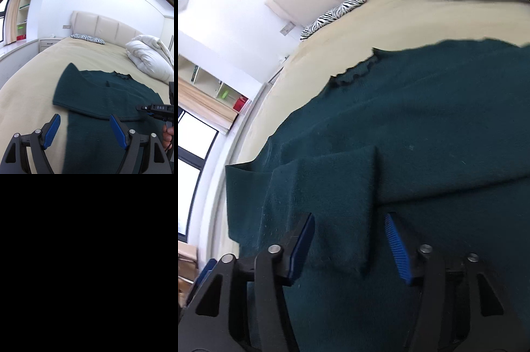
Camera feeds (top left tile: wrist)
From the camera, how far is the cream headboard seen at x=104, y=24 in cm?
around 116.9 centimetres

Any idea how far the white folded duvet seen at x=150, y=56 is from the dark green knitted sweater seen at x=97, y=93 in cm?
around 58.1 centimetres

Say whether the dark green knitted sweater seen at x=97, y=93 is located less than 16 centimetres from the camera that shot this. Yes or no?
no

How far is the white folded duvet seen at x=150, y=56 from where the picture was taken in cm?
around 46.1 centimetres

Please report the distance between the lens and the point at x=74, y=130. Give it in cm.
around 13.2 centimetres

